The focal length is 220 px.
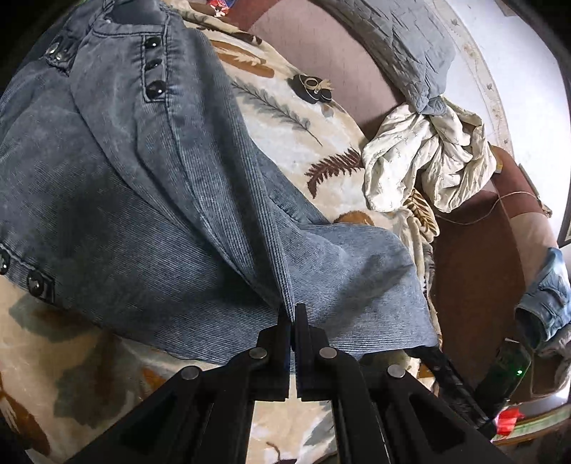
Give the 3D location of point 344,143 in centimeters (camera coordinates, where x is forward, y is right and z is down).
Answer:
(35.7, 10.4, -19.3)

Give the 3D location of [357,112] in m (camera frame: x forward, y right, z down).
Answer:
(0.494, 0.190, -0.375)

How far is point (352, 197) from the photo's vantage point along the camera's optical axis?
0.316m

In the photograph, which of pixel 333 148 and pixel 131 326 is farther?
pixel 333 148

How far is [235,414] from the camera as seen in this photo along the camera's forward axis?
4.6cm

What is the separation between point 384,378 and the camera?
0.200ft

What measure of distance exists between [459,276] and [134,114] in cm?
90.2

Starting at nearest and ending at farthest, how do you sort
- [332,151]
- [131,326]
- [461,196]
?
[131,326]
[332,151]
[461,196]

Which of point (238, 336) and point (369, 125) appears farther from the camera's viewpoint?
point (369, 125)

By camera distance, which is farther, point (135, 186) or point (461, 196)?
point (461, 196)

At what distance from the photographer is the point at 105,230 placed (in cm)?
10.5

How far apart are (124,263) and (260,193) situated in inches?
3.88

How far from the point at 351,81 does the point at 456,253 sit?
0.678 meters

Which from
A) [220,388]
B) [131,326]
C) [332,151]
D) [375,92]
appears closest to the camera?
[220,388]

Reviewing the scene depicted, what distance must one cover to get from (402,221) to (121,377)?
0.517 meters

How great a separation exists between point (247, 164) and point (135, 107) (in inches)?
4.87

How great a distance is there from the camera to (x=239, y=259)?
0.134m

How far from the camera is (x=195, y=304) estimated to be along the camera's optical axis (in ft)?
0.411

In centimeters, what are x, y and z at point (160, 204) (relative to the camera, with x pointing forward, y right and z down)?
(12.6, -8.5, -3.0)

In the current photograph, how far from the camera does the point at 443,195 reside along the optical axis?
2.051 feet

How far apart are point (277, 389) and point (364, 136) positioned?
0.523 metres

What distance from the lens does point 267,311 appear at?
14.2cm

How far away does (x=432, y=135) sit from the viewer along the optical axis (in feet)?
1.668
